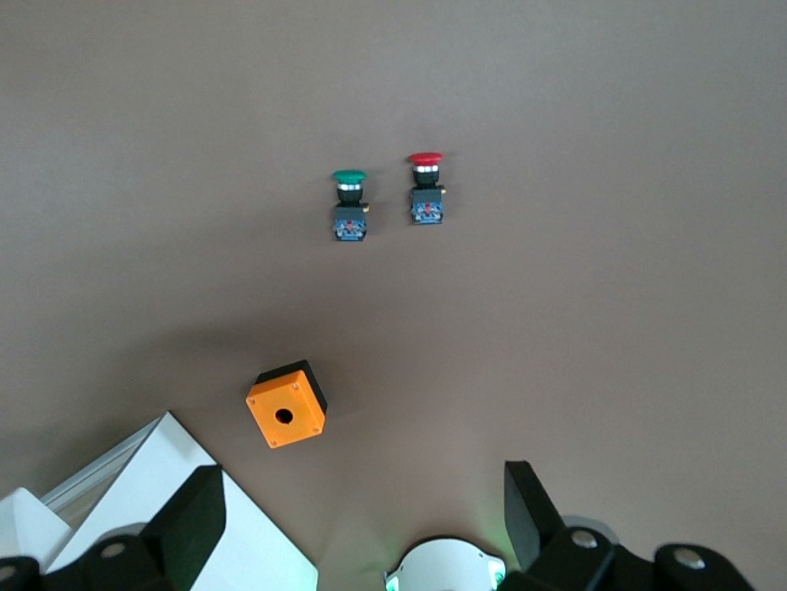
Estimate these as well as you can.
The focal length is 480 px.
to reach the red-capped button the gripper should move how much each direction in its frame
Right 4.6 cm, then up 16.9 cm, then forward 38.5 cm.
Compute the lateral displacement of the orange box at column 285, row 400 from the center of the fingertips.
Left 12.1 cm.
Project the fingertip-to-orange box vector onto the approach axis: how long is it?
41.0 cm.
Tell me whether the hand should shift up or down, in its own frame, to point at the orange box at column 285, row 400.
Down.
